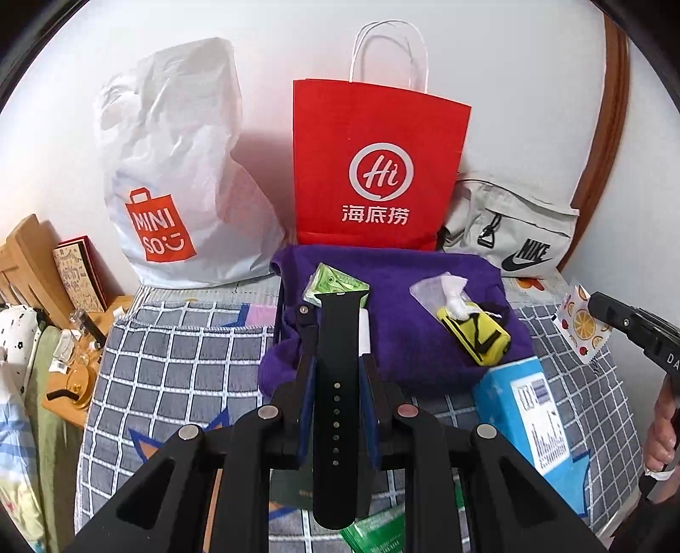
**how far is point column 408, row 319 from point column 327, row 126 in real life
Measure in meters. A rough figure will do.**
0.27

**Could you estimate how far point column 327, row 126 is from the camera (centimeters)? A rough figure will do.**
26

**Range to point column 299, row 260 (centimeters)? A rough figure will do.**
37

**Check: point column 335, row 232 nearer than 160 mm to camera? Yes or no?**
no

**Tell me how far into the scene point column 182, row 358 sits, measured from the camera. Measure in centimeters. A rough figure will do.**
28

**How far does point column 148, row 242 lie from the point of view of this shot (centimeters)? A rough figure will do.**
26

